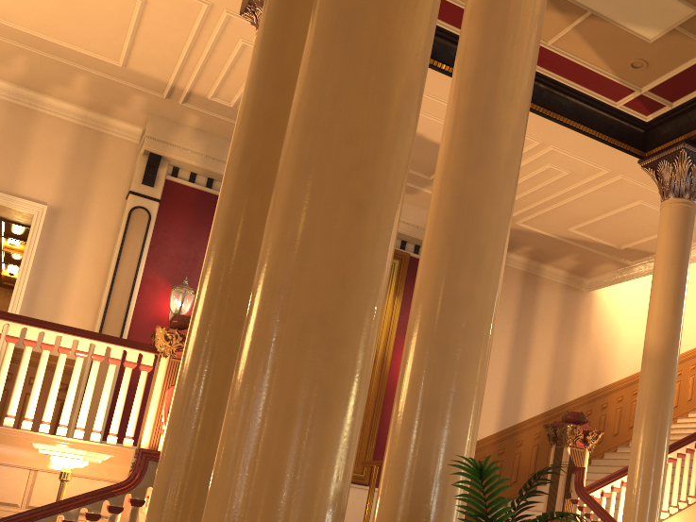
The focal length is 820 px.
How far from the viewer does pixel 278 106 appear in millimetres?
3041

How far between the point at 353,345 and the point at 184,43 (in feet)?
25.2

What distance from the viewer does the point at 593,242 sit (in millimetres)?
12096

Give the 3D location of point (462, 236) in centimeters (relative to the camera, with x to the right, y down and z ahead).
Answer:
(45, -10, 323)

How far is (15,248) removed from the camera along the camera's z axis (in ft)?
41.3

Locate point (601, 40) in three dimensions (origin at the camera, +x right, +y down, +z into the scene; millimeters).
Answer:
(2193, -1923, 7302)

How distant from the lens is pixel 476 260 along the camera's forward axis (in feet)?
10.5

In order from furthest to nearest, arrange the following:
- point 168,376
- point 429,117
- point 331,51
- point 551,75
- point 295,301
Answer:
1. point 429,117
2. point 551,75
3. point 168,376
4. point 331,51
5. point 295,301

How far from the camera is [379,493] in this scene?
10.1 feet

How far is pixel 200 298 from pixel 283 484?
3.70ft

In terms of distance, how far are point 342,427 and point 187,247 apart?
9385 millimetres

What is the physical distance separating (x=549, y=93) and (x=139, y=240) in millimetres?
5480

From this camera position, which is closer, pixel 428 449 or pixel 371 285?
pixel 371 285

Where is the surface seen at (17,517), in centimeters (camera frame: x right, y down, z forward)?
(-212, 167, 542)

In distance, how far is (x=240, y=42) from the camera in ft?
29.0

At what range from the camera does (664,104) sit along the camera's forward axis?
796 centimetres

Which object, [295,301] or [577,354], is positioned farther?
[577,354]

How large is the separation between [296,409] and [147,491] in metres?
5.27

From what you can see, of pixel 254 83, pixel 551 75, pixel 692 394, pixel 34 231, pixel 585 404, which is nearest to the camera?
pixel 254 83

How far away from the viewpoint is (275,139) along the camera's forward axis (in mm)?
3003

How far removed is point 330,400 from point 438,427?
1121mm

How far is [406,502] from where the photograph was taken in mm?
2941

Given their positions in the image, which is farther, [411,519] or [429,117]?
[429,117]
